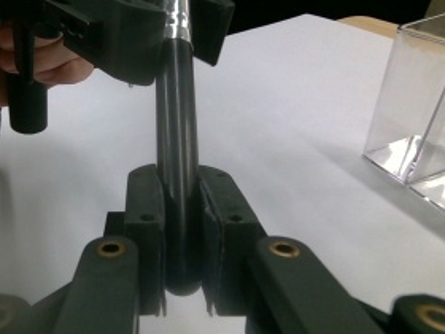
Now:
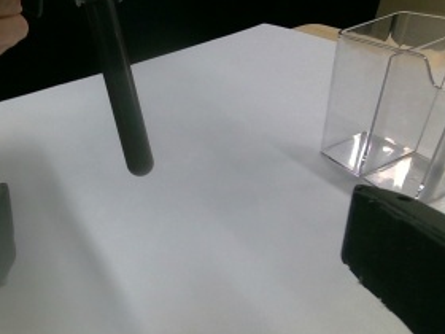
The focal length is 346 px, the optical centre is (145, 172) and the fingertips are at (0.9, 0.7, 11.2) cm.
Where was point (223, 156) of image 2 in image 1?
[257, 153]
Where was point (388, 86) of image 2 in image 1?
out of view
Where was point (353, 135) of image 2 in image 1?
[400, 140]
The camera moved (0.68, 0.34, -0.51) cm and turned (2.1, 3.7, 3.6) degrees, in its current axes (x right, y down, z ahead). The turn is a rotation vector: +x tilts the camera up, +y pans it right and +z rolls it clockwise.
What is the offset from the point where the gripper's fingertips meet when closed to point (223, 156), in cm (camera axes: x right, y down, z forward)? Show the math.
In image 1: (257, 153)
Lens distortion: small
Without the rotation = (257, 153) rotated by (-2.1, -3.7, -3.6) degrees = (232, 160)
Parallax in x = 232 - 223 = 9 px, too small to triangulate
Depth ≈ 31.0 cm
Right of the camera = (x - centre x) × depth / focal length = (223 - 145) × 31.0 / 346 = 7.0 cm
Down from the camera = (y - centre y) × depth / focal length = (156 - 172) × 31.0 / 346 = -1.4 cm
From the fingertips = (right, down, depth) - fingertips = (7.0, -1.4, 31.0) - (0.9, 0.7, 11.2) = (6.1, -2.1, 19.8) cm
Would closing now pinch that exact spot? no
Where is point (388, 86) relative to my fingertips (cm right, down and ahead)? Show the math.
In image 1: out of view, so can't triangulate
Depth ≈ 21.1 cm
Right of the camera ≈ 15.0 cm
Down from the camera ≈ -5.3 cm
From the fingertips = (right, down, depth) - fingertips = (15.0, -5.3, 21.1) - (0.9, 0.7, 11.2) = (14.1, -6.0, 9.9) cm
Would closing now pinch that exact spot? no
